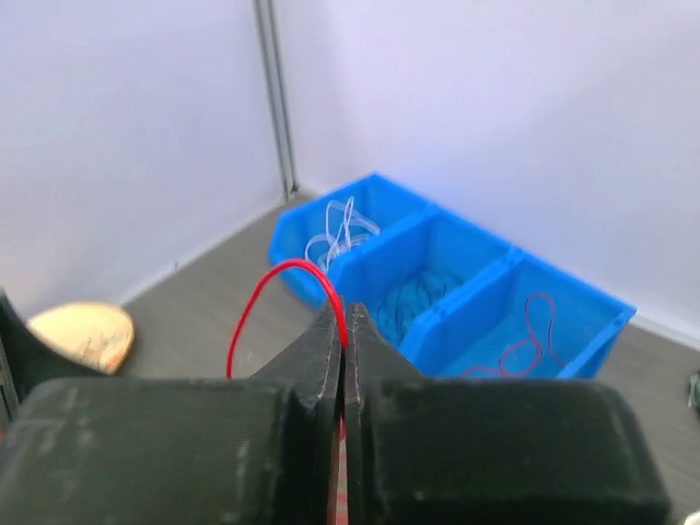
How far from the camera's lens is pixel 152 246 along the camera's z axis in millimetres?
773

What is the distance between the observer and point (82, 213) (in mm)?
656

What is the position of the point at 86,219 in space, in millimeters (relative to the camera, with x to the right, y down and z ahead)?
(-415, -67, 665)

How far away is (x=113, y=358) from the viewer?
1.926 feet

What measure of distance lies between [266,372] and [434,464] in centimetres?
5.9

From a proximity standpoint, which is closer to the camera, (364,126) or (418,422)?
(418,422)

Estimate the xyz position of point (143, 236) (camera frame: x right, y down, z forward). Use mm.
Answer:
(-367, -44, 753)

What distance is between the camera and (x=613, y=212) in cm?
58.8

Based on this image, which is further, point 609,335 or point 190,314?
point 190,314

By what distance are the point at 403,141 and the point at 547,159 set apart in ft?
0.800

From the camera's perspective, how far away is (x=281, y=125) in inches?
34.92

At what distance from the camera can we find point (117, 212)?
69.9 cm

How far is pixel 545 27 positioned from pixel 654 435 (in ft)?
1.653

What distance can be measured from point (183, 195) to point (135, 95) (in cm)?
18.8

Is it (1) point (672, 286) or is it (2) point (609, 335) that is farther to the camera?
(1) point (672, 286)

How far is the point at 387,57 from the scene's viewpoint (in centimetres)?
67.8

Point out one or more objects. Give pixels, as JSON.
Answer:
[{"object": "red cable", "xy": [299, 263]}]

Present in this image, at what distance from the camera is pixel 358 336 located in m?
0.108
